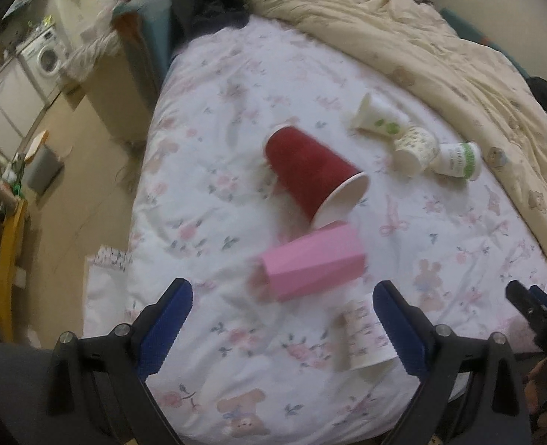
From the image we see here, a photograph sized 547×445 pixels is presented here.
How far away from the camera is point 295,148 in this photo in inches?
9.90

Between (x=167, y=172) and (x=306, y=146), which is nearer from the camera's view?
(x=306, y=146)

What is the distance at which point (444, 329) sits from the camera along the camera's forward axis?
0.061 m

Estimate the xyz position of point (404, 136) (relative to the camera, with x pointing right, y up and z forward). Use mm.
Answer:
(214, 141, 314)

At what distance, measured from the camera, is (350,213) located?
0.292 metres

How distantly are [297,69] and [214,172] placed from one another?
320mm

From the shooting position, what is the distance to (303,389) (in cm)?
19.2

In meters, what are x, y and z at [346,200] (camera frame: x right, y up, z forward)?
(0.087, 0.026, 0.267)

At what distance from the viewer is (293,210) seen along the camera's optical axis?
11.20 inches

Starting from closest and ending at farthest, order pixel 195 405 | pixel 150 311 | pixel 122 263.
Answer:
pixel 150 311 → pixel 195 405 → pixel 122 263

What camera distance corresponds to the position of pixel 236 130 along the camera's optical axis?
1.109 feet

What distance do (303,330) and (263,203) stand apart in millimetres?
160

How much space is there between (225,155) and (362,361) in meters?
0.309

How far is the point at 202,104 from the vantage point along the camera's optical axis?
0.350 m

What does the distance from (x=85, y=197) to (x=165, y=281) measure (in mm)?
1003

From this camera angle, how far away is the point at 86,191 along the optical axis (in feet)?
2.748

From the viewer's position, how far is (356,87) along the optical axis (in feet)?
1.363

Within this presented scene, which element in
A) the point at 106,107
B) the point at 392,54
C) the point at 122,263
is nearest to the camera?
the point at 392,54

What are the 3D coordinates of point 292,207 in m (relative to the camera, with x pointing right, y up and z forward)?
(0.024, 0.018, 0.286)

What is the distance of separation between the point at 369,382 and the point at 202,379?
0.180 m

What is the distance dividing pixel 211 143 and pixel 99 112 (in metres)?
0.721

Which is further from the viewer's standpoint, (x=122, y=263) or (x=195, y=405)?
(x=122, y=263)

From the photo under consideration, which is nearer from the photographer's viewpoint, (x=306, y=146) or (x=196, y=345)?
(x=196, y=345)
